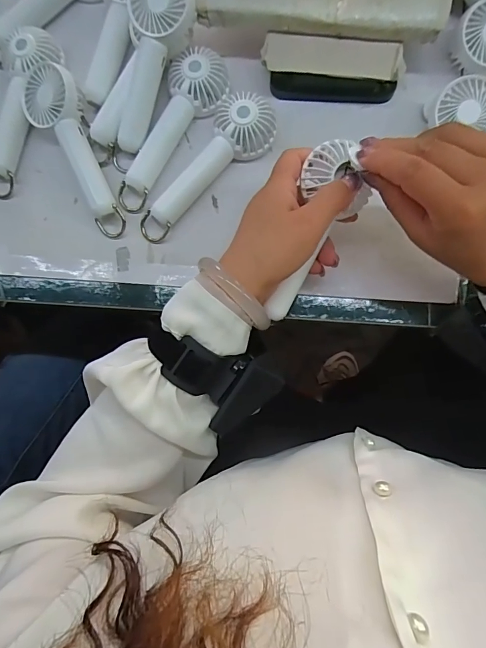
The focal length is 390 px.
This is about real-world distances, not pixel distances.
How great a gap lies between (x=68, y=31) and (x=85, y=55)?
0.028 m

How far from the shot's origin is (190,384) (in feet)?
0.915

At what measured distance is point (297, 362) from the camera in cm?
106.5

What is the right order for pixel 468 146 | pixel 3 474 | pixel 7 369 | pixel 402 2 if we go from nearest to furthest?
1. pixel 468 146
2. pixel 402 2
3. pixel 3 474
4. pixel 7 369

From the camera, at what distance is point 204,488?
22.1 centimetres

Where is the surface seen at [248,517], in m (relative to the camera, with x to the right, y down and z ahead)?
(0.003, 0.097, 0.196)

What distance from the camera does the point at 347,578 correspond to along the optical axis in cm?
18.4

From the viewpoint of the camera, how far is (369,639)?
0.521 feet

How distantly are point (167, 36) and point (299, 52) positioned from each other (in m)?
0.117

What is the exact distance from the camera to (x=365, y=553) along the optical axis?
19.4cm

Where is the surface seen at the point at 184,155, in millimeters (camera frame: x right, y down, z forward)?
(-57, -164, 381)

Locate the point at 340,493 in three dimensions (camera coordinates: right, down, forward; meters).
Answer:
(0.056, 0.097, 0.223)

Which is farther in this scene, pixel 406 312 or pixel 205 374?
pixel 406 312

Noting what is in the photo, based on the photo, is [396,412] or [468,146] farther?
[396,412]

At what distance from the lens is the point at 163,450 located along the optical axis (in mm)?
291

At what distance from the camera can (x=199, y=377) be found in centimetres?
28.0

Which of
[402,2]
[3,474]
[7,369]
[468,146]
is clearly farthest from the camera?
[7,369]

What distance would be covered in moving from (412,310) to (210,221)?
20.3cm

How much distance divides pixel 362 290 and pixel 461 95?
7.14 inches

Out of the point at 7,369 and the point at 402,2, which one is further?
the point at 7,369

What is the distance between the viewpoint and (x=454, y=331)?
0.315 meters

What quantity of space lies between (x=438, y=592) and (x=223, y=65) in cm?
42.3

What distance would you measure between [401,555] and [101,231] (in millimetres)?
347
